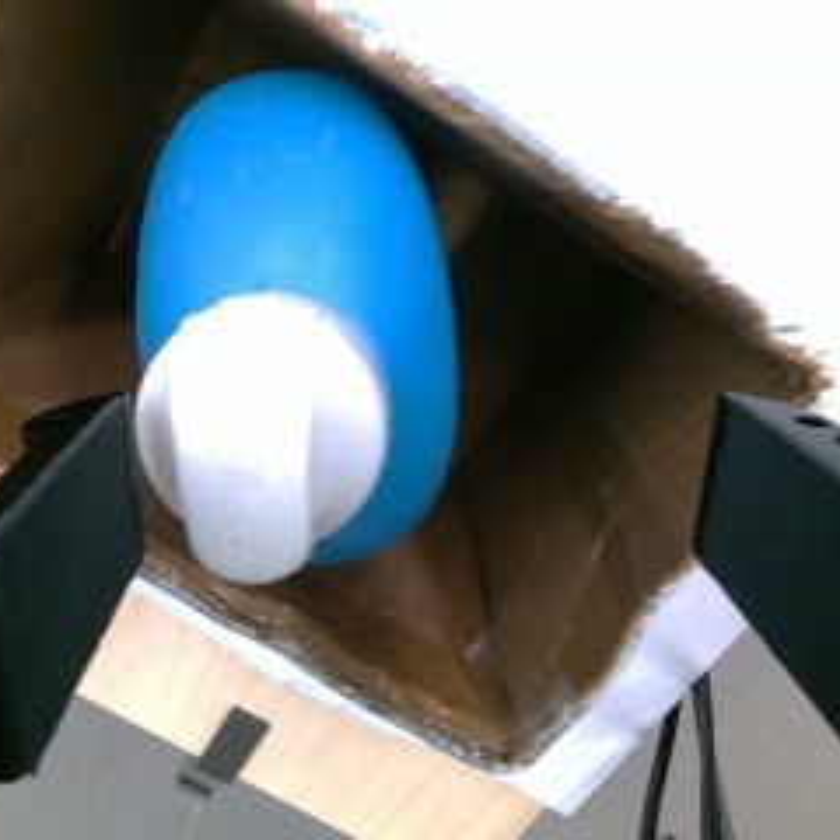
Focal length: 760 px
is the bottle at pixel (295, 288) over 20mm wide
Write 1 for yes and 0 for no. 1
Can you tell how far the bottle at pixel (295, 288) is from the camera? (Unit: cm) About 10.8cm
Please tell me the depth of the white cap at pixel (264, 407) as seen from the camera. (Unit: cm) About 9.0cm
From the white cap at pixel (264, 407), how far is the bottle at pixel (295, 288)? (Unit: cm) About 2.5cm
